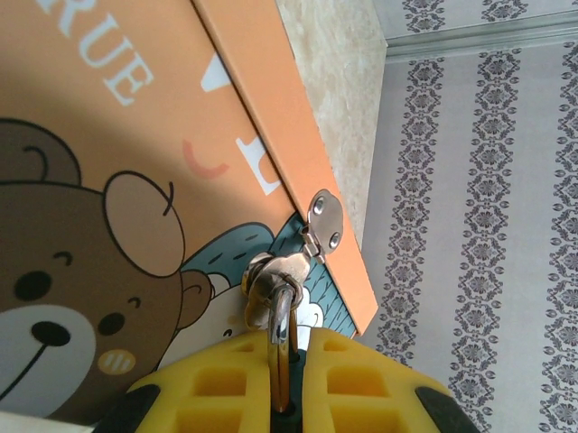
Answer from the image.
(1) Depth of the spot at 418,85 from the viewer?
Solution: About 0.743 meters
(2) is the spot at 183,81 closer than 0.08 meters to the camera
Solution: Yes
